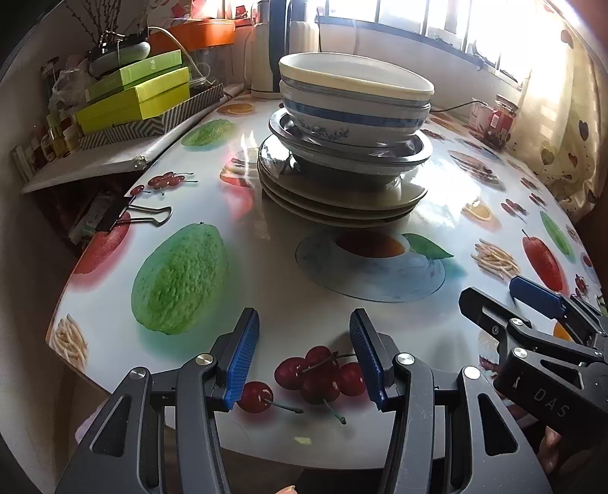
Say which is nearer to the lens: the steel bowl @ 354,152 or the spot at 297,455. the spot at 297,455
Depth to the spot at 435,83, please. 18.7 inches
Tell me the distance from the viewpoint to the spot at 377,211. 5.8 inches
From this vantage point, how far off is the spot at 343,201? 5.6 inches
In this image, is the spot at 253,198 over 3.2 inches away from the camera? yes
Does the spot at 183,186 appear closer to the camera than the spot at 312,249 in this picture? no
